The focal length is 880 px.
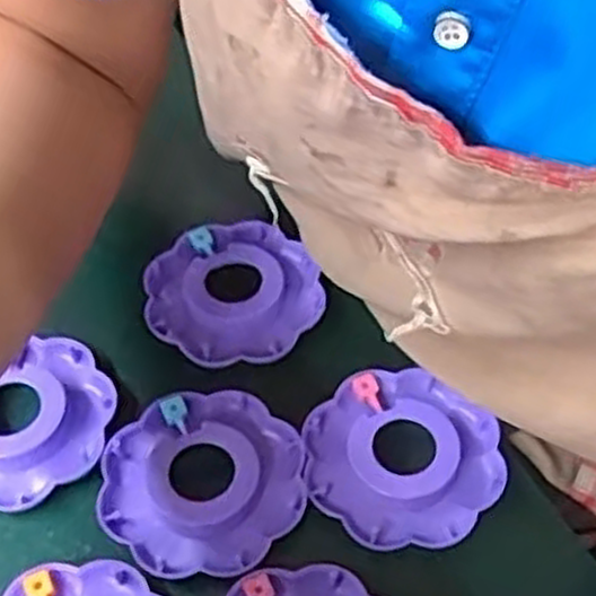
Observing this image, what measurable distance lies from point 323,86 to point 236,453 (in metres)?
0.18

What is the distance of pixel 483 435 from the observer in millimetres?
386

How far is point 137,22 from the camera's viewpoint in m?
0.39

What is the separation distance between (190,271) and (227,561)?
14.6cm

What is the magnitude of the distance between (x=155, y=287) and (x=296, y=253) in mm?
72

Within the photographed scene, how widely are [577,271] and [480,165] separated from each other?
0.147ft

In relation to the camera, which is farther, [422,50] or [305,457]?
[305,457]

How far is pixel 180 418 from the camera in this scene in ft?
1.28

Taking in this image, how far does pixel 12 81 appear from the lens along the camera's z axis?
13.76 inches

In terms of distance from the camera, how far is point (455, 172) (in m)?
0.24

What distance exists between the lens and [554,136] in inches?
9.47

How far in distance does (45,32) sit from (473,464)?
0.25 m

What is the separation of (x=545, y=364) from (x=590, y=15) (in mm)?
144

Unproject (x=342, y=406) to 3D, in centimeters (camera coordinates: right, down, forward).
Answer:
(2.0, 4.9, 39.4)

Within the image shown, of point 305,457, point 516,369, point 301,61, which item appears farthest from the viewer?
point 305,457

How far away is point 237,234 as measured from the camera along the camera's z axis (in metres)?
0.46

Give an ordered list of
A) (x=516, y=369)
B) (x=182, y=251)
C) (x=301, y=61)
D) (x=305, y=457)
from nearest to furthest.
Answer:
1. (x=301, y=61)
2. (x=516, y=369)
3. (x=305, y=457)
4. (x=182, y=251)

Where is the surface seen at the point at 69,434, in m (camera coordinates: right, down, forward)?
(-0.101, 0.061, 0.395)

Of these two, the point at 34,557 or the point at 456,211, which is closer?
the point at 456,211

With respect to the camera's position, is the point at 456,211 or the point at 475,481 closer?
the point at 456,211

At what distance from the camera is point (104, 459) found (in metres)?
0.38

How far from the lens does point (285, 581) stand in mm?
346

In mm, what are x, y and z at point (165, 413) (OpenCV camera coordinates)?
(-59, 52, 393)
